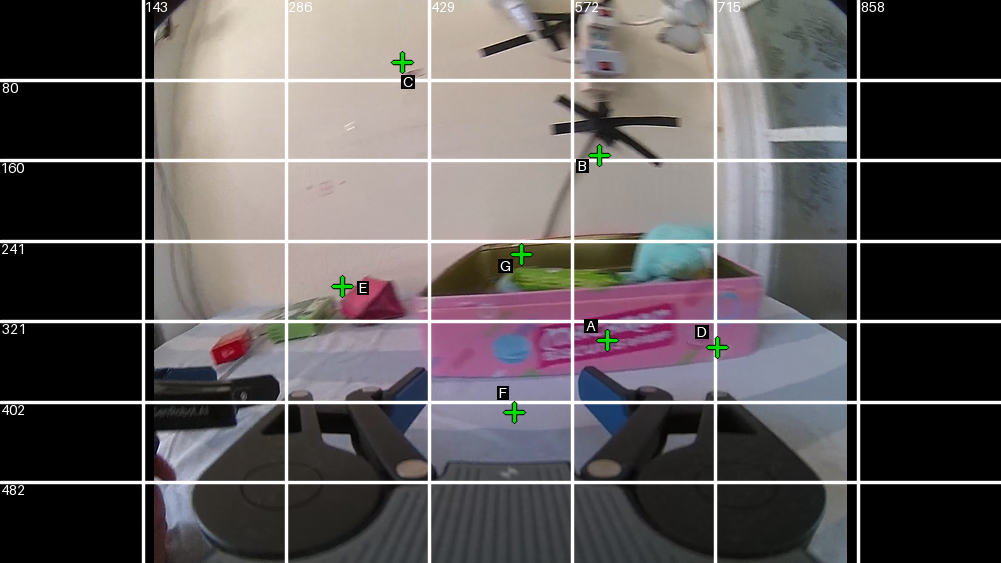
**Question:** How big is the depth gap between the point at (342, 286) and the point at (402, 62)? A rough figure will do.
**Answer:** 139 millimetres

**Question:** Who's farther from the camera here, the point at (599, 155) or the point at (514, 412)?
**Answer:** the point at (599, 155)

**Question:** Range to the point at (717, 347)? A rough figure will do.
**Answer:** 231 millimetres

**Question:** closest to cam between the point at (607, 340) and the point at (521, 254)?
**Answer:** the point at (607, 340)

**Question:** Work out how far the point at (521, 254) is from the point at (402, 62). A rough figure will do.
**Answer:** 412 millimetres

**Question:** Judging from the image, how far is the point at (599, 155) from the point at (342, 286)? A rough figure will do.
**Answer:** 531 millimetres

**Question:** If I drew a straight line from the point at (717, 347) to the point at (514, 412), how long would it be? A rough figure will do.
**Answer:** 178 millimetres

